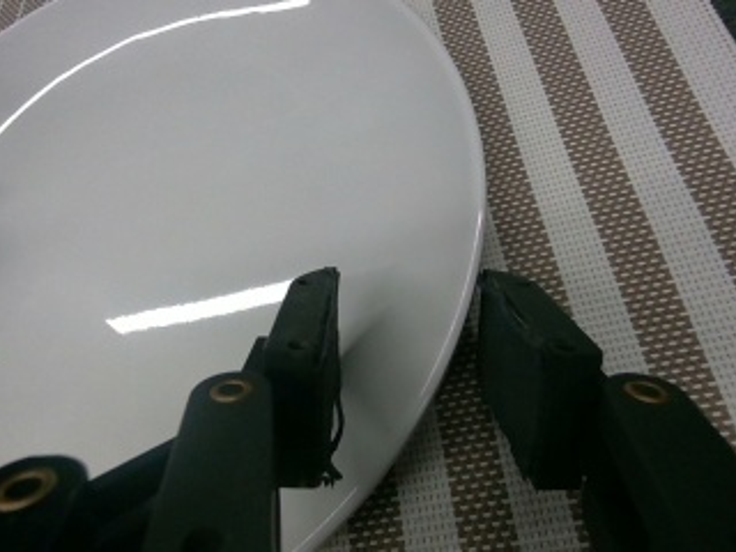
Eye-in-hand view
Query: Report the depth value at the placemat at (626, 148). I need it in centimetres. Reply in plain English.
Result: Its depth is about 12.5 centimetres.
Query: distance camera the spot at (155, 254)
I need it in centimetres. Reply in plain English.
Result: That's 13.4 centimetres.
Query: Camera-to-spot at (12, 309) range in centimetres? Reply in plain English.
Result: About 14.1 centimetres.
